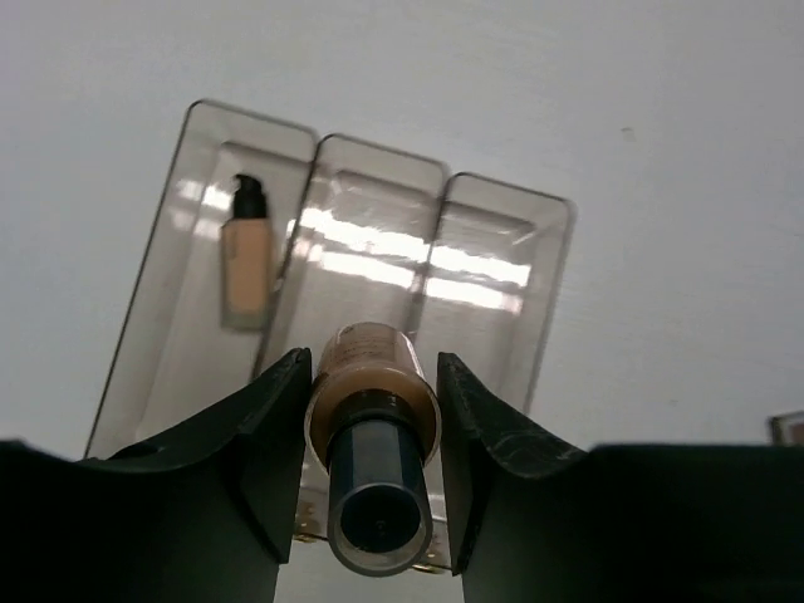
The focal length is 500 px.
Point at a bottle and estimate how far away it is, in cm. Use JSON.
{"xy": [246, 235], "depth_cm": 31.1}
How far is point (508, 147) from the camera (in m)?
0.356
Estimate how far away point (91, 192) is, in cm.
33.9
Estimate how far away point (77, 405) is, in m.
0.333
